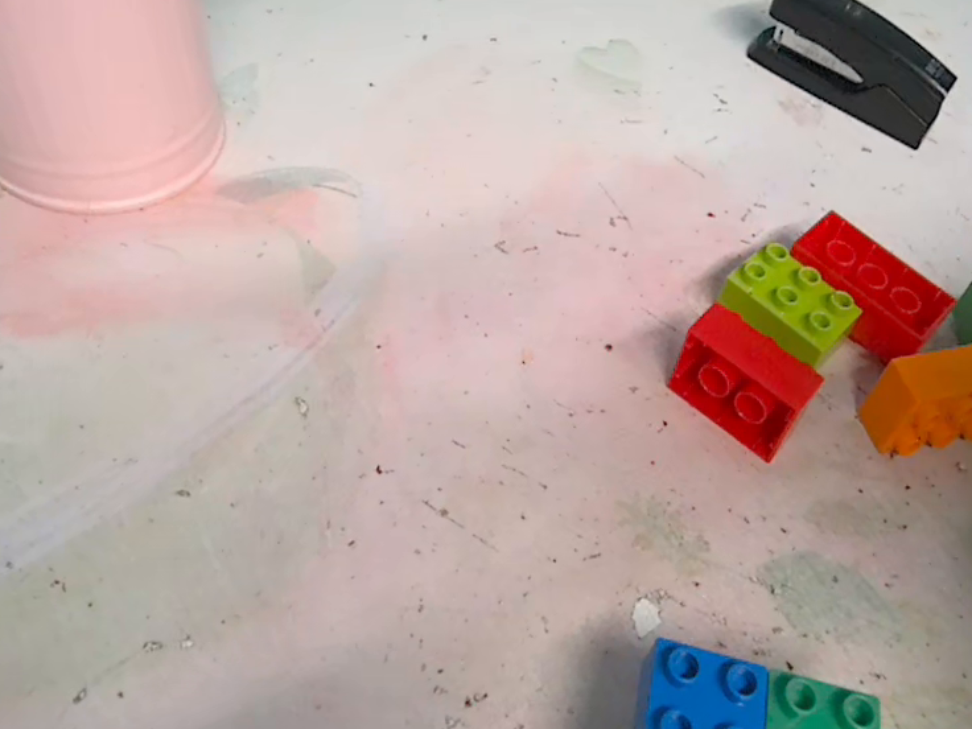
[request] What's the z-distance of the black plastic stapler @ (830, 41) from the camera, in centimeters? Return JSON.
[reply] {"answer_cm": 45.1}
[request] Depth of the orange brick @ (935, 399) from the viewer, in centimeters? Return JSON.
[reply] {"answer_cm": 32.1}
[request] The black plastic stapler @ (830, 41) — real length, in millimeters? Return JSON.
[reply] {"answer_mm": 97}
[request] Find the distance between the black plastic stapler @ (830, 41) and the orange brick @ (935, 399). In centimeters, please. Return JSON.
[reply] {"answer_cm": 21.4}
